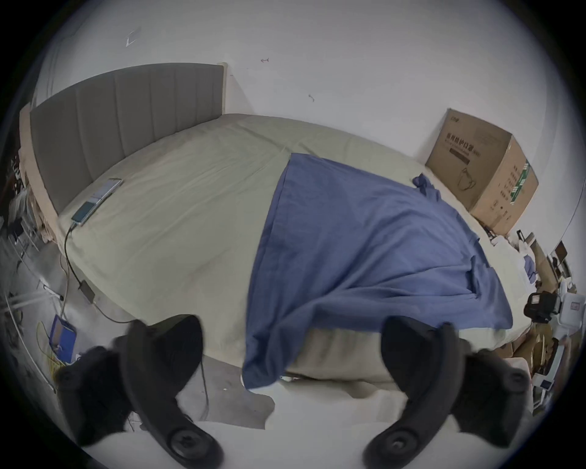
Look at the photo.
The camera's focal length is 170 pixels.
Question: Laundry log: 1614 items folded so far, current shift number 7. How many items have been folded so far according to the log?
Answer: 1614 items

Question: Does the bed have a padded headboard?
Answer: Yes, there is a grey padded headboard at one end of the bed.

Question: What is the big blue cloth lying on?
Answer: The blue cloth is lying on the bed, over a pale greenish-beige sheet.

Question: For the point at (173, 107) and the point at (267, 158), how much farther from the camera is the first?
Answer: 83 mm

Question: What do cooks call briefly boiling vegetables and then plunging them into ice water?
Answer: Blanching

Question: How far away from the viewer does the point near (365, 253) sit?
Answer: 244 mm

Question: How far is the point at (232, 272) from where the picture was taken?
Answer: 194 mm

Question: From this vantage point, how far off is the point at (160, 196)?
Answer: 266 mm

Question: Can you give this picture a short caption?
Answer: A robot facing a bed with rumpled blue fabric

